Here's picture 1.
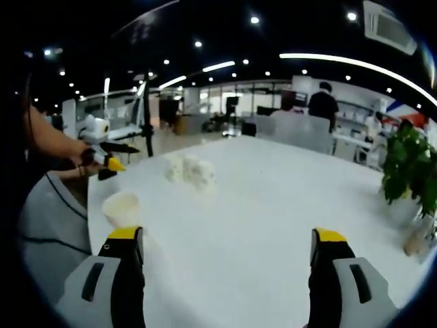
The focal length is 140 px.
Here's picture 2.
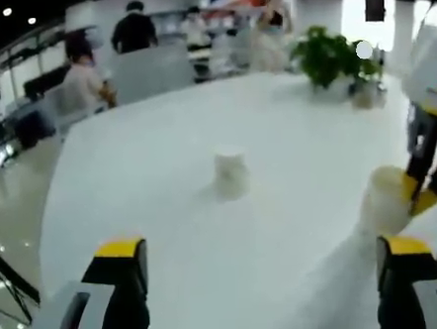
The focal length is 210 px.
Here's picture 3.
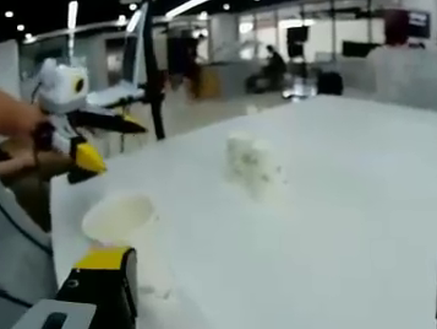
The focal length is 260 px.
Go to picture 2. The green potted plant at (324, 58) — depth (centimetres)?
62.4
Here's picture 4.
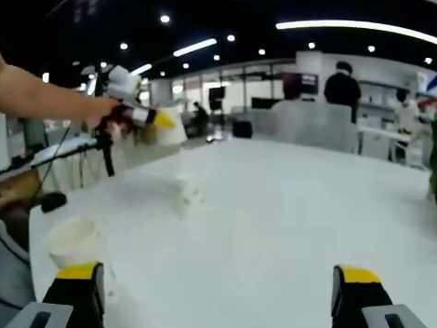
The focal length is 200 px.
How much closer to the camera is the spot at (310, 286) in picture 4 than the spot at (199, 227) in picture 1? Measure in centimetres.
7.5
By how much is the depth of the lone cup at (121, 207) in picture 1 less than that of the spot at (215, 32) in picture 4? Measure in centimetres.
356.9
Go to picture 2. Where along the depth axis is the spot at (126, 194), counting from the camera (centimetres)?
40.9
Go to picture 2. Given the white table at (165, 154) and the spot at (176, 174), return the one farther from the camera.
white table at (165, 154)
